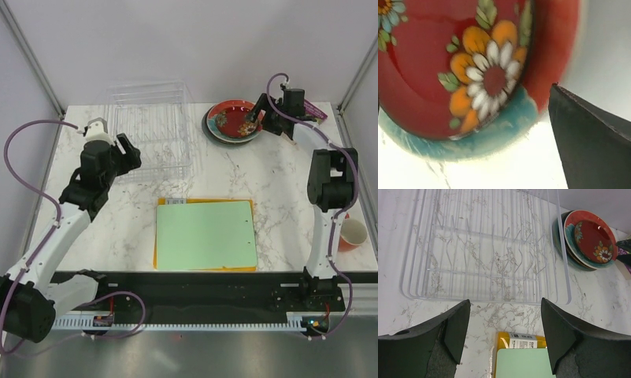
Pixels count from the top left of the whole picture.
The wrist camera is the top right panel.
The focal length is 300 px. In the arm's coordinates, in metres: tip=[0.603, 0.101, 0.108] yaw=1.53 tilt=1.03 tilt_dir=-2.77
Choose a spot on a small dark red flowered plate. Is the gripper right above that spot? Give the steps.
Small dark red flowered plate: pixel (445, 21)
Going straight down, the gripper lands at: (497, 88)
Offset right in the picture ≈ -0.045 m
Offset up in the picture ≈ 0.045 m
Picture right, in the arm's axes = (cos(yaw), sin(yaw)) = (cos(1.53), sin(1.53)) = (0.041, 0.999)
Picture up, in the arm's axes = (-sin(yaw), cos(yaw)) = (-0.999, 0.041)
Move = offset right · picture right + offset up · picture up = -0.045 · (0.041, 0.999) + 0.045 · (-0.999, 0.041) = (-0.047, -0.043) m
Target = tip + move = (0.603, 0.101) + (-0.047, -0.043) = (0.556, 0.058) m
Length of the move = √((-0.047)² + (-0.043)²) = 0.064 m
Lined up (within 0.02 m)? 0.064 ≥ 0.02, so no
